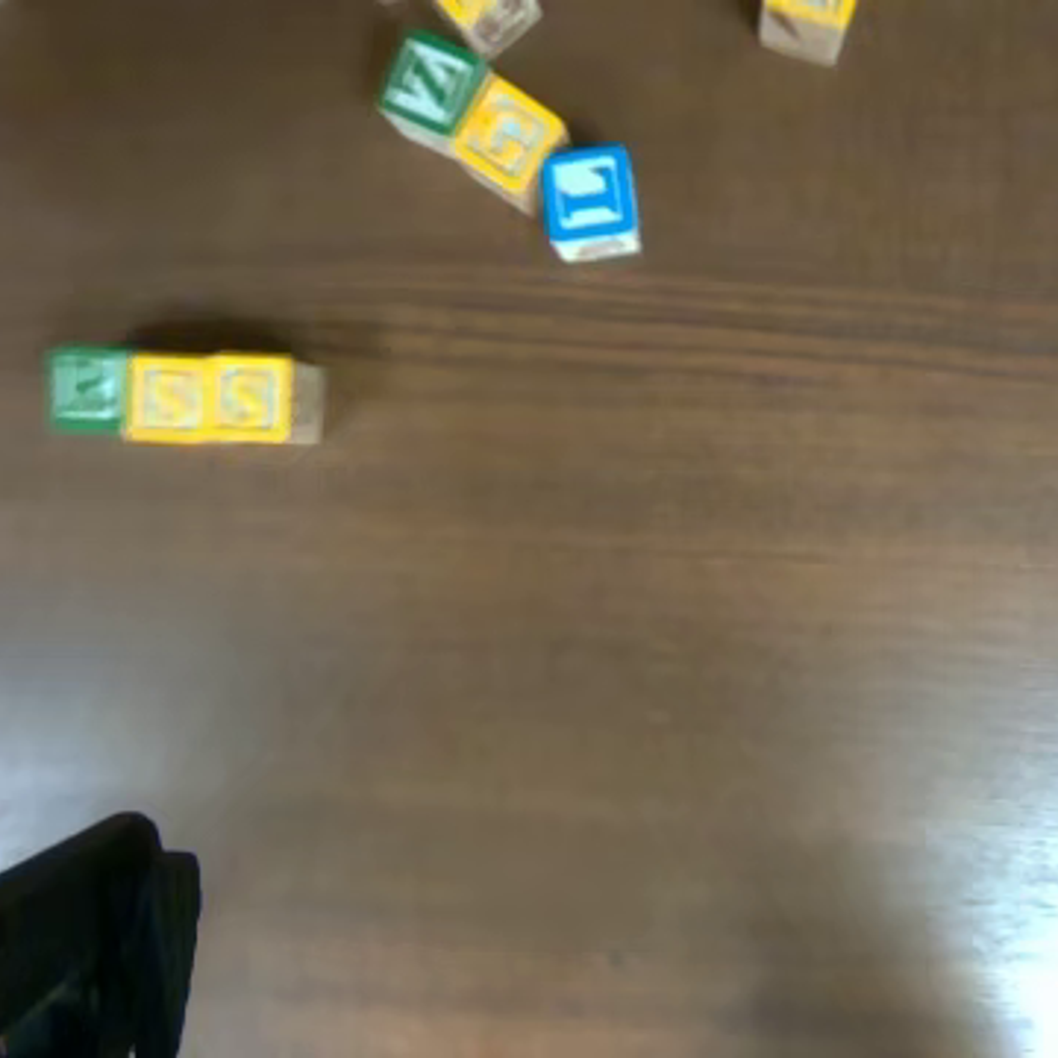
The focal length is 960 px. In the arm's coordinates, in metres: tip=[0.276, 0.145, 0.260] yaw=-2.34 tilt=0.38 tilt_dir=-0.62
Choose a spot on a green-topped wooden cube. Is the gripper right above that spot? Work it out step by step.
Green-topped wooden cube: pixel (86, 365)
Spot straight below the gripper: (681, 577)
Offset right in the picture ≈ -0.219 m
Offset up in the picture ≈ 0.079 m
Picture right, in the arm's axes = (cos(yaw), sin(yaw)) = (cos(-2.34), sin(-2.34)) = (-0.696, -0.718)
Picture up, in the arm's axes = (-sin(yaw), cos(yaw)) = (0.718, -0.696)
Move = offset right * picture right + offset up * picture up = -0.219 * (-0.696, -0.718) + 0.079 * (0.718, -0.696) = (0.209, 0.102) m
Target = tip + move = (0.276, 0.145) + (0.209, 0.102) = (0.485, 0.247) m
Distance to move = sqrt(0.209^2 + 0.102^2) = 0.233 m
Lined up (within 0.02 m)? 0.233 >= 0.02, so no
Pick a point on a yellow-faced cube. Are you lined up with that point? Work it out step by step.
Yellow-faced cube: pixel (509, 136)
Spot straight below the gripper: (681, 577)
Offset right in the picture ≈ -0.060 m
Offset up in the picture ≈ 0.159 m
Picture right, in the arm's axes = (cos(yaw), sin(yaw)) = (cos(-2.34), sin(-2.34)) = (-0.696, -0.718)
Picture up, in the arm's axes = (-sin(yaw), cos(yaw)) = (0.718, -0.696)
Move = offset right * picture right + offset up * picture up = -0.060 * (-0.696, -0.718) + 0.159 * (0.718, -0.696) = (0.156, -0.068) m
Target = tip + move = (0.276, 0.145) + (0.156, -0.068) = (0.432, 0.077) m
Distance to move = sqrt(0.156^2 + (-0.068)^2) = 0.170 m
Lined up (within 0.02 m)? 0.170 >= 0.02, so no
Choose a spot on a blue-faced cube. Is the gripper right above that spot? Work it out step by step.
Blue-faced cube: pixel (589, 192)
Spot straight below the gripper: (681, 577)
Offset right in the picture ≈ -0.032 m
Offset up in the picture ≈ 0.138 m
Picture right, in the arm's axes = (cos(yaw), sin(yaw)) = (cos(-2.34), sin(-2.34)) = (-0.696, -0.718)
Picture up, in the arm's axes = (-sin(yaw), cos(yaw)) = (0.718, -0.696)
Move = offset right * picture right + offset up * picture up = -0.032 * (-0.696, -0.718) + 0.138 * (0.718, -0.696) = (0.121, -0.073) m
Target = tip + move = (0.276, 0.145) + (0.121, -0.073) = (0.397, 0.072) m
Distance to move = sqrt(0.121^2 + (-0.073)^2) = 0.141 m
Lined up (within 0.02 m)? 0.141 >= 0.02, so no
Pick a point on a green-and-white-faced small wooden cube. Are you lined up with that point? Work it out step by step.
Green-and-white-faced small wooden cube: pixel (439, 72)
Spot straight below the gripper: (681, 577)
Offset right in the picture ≈ -0.086 m
Offset up in the picture ≈ 0.181 m
Picture right, in the arm's axes = (cos(yaw), sin(yaw)) = (cos(-2.34), sin(-2.34)) = (-0.696, -0.718)
Picture up, in the arm's axes = (-sin(yaw), cos(yaw)) = (0.718, -0.696)
Move = offset right * picture right + offset up * picture up = -0.086 * (-0.696, -0.718) + 0.181 * (0.718, -0.696) = (0.190, -0.064) m
Target = tip + move = (0.276, 0.145) + (0.190, -0.064) = (0.466, 0.081) m
Distance to move = sqrt(0.190^2 + (-0.064)^2) = 0.200 m
Lined up (within 0.02 m)? 0.200 >= 0.02, so no
